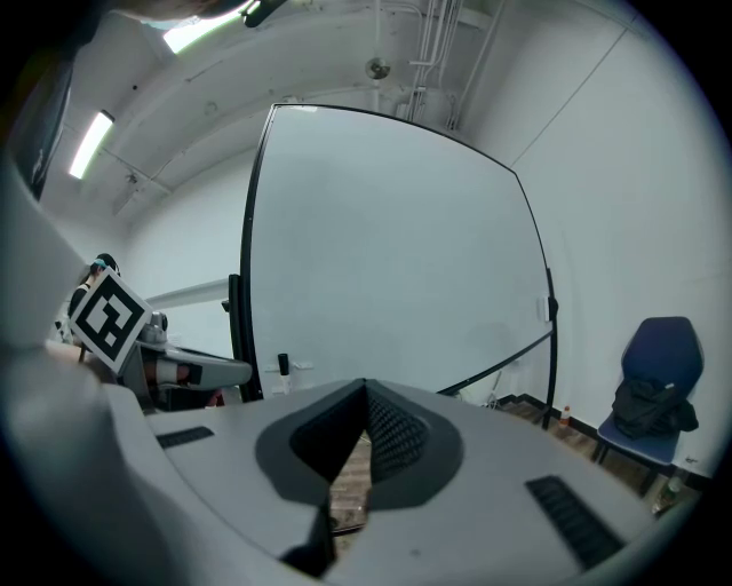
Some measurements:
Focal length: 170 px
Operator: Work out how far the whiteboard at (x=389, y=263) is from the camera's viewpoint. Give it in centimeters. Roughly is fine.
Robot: roughly 36 cm
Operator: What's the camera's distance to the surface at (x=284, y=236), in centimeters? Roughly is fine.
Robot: roughly 30 cm
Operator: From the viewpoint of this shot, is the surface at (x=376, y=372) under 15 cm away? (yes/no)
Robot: no
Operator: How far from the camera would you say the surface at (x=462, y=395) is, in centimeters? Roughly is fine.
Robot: roughly 125 cm
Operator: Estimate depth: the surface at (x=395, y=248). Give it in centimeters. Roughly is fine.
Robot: roughly 37 cm
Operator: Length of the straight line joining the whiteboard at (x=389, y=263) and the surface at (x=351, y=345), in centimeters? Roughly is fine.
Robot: roughly 18 cm
